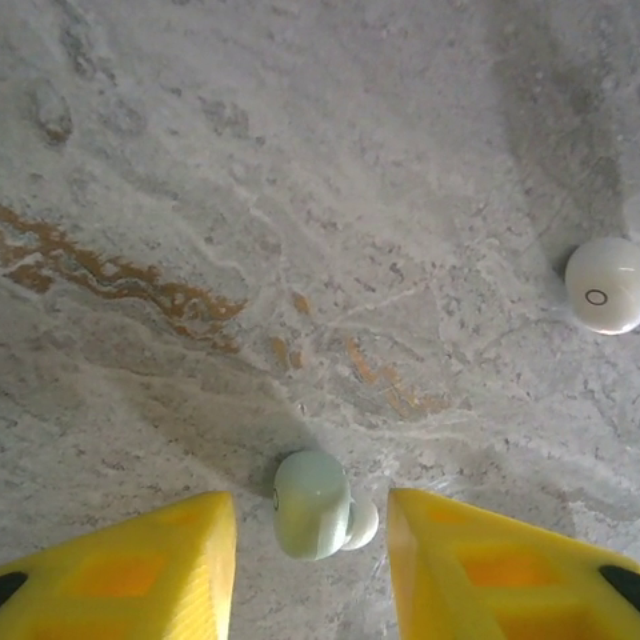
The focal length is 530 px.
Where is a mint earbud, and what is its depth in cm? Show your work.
Position in the image: (312, 503)
Edge pixels: (326, 451), (326, 558)
Size in the image = 558 - 451 = 107 px
Real size ≈ 1.9 cm
Distance = focal length * real size / size in the image = 530 * 1.9 / 107 = 9.4 cm
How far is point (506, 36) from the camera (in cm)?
8.9
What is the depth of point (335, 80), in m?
0.081
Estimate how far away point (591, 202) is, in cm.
11.0
